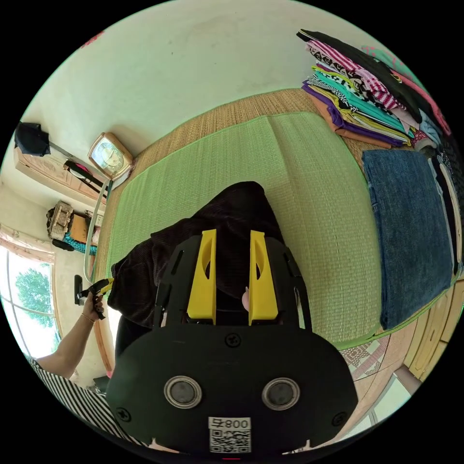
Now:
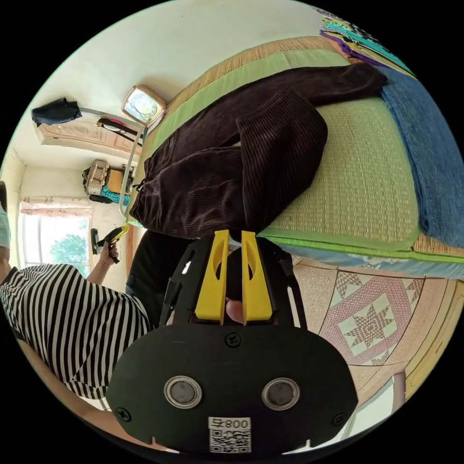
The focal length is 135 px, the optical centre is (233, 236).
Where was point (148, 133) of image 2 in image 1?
[113, 187]
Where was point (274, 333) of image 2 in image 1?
on the gripper
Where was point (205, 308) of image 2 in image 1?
on the gripper
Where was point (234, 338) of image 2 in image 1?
on the gripper
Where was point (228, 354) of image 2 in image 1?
on the gripper
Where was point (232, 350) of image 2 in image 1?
on the gripper
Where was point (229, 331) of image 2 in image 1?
on the gripper
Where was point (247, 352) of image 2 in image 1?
on the gripper
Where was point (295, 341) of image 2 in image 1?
on the gripper
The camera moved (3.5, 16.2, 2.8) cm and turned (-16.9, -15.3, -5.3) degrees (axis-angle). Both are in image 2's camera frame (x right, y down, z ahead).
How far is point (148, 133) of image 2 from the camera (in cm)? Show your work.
In image 1: (113, 187)
Lens distortion: too large to triangulate
Depth by eye ≈ 76.1 cm
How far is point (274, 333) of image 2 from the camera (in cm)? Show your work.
In image 1: it moves with the camera, so can't triangulate
Depth by eye ≈ 4.6 cm
